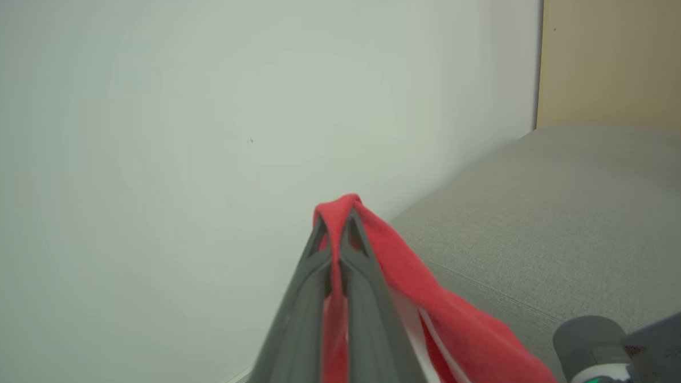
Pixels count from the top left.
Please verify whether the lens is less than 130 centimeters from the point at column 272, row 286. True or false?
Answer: true
